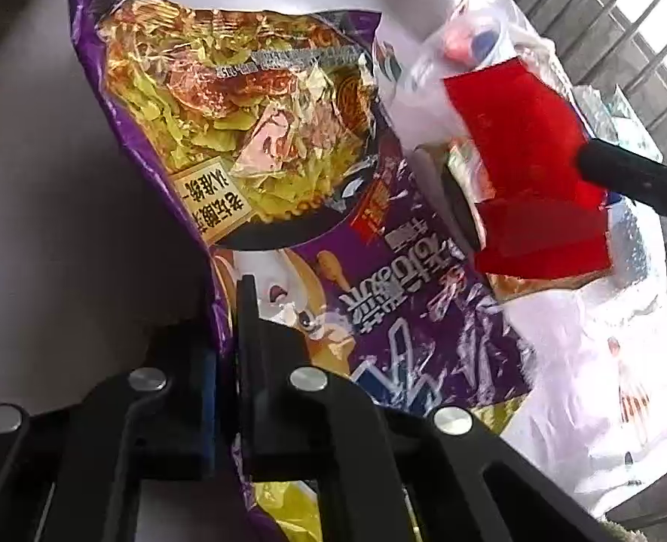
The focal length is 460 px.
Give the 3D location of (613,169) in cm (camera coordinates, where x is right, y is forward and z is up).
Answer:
(12.8, 17.9, 3.7)

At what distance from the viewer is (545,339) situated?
0.241 m

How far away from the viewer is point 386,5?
0.337 meters

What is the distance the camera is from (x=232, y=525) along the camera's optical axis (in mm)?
125

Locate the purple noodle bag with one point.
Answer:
[265, 149]

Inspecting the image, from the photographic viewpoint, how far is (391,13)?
335mm

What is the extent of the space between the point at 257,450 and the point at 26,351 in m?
0.083

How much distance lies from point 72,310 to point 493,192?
18.3 cm

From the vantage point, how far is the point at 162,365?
8.6 centimetres

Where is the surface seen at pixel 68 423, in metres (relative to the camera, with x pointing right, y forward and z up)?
(-0.044, 0.068, -0.029)

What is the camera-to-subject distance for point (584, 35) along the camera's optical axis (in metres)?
1.267

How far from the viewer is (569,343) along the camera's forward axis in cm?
25.5

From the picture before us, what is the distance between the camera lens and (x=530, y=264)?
197mm

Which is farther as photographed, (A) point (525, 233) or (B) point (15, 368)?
(A) point (525, 233)

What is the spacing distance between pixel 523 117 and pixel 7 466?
21.9cm

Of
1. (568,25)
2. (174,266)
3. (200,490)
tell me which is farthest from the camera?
(568,25)

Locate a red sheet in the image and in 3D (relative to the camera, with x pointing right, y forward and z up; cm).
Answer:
[520, 149], at (8.8, 19.7, 5.1)

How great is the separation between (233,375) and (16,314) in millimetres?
73

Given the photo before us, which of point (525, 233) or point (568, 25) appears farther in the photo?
point (568, 25)
